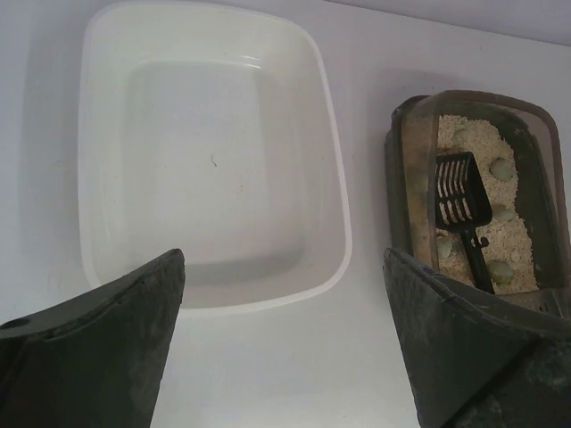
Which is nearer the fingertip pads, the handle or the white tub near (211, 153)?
the white tub
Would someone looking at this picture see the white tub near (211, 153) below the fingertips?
no
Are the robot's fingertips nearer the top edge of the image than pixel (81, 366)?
yes
